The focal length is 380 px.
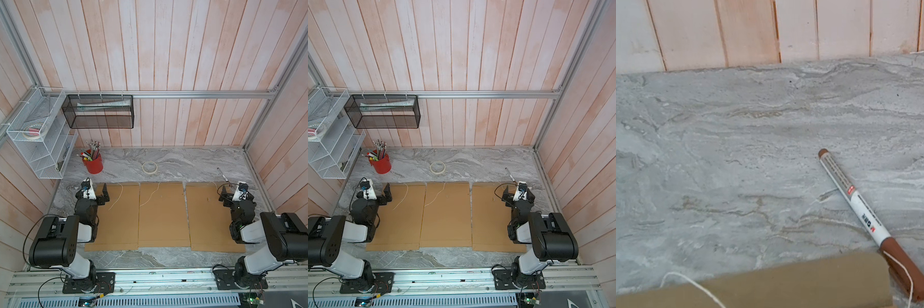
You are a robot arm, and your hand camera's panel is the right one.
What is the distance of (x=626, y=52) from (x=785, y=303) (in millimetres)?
395

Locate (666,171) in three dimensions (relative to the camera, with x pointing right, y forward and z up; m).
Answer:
(-0.074, 0.340, -0.012)

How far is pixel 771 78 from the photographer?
1.444ft

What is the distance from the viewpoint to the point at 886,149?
31.7 cm

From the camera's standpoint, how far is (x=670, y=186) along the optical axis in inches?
12.82

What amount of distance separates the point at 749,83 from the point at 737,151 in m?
0.114

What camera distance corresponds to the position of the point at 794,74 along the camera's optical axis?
1.444ft

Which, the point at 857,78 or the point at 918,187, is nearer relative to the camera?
the point at 918,187

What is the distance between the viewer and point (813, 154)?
32.8 cm

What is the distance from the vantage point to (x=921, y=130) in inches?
12.87

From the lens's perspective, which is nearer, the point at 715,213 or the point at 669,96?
the point at 715,213

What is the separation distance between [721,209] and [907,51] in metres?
0.323

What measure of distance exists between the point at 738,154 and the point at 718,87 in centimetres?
11.9

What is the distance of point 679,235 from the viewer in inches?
11.22

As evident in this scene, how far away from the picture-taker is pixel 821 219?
0.270 meters

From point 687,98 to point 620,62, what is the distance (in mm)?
146

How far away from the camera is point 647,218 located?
30.4cm

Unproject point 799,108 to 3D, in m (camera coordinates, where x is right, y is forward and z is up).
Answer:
(0.032, 0.386, 0.042)

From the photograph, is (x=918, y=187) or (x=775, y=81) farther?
(x=775, y=81)

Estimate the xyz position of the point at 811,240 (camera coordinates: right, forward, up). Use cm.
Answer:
(2.9, 25.8, -5.3)

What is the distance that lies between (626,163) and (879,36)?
0.310m
